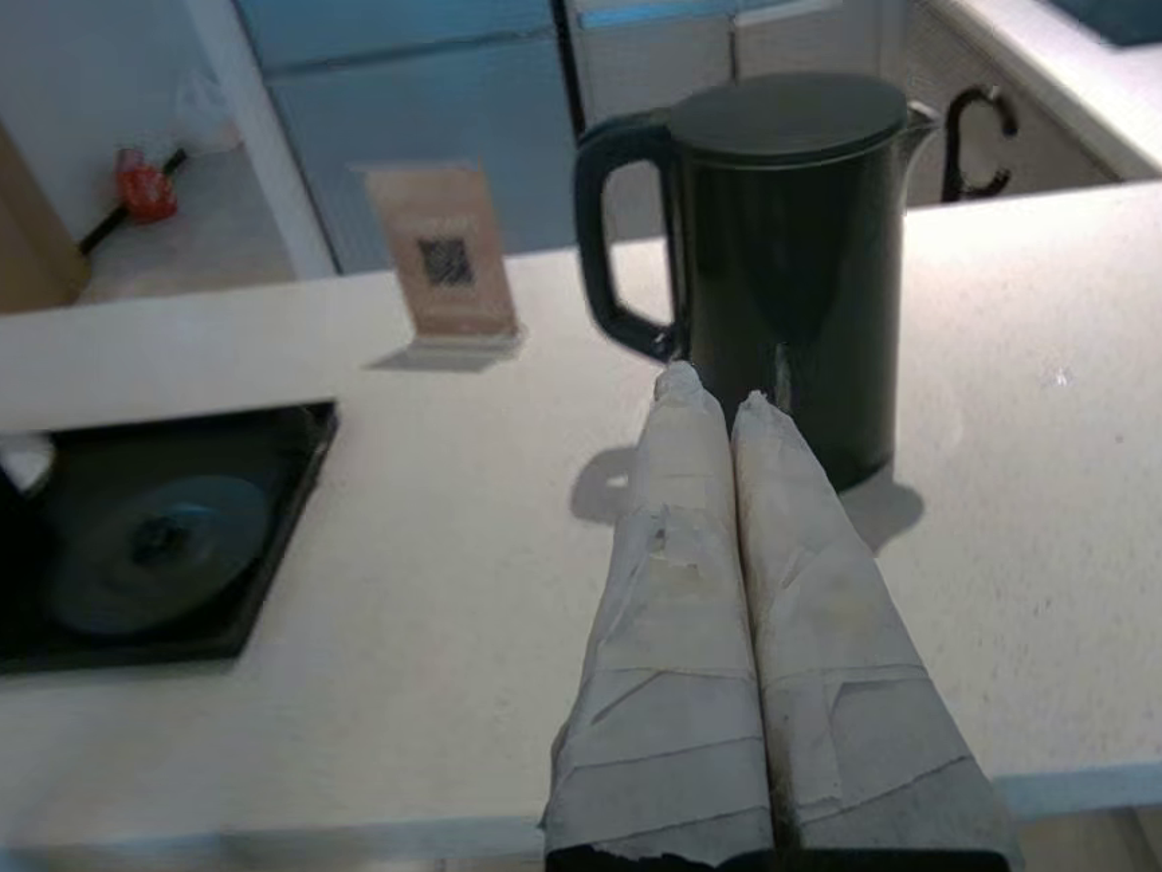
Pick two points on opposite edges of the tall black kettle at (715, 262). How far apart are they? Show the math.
True size ≈ 18.9 cm
Edge pixels: (577, 243), (899, 288)
Apparent size = √((899 − 577)² + (288 − 243)²) = 325 px
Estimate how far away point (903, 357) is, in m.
0.655
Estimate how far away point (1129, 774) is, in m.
0.403
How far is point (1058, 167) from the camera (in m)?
1.047
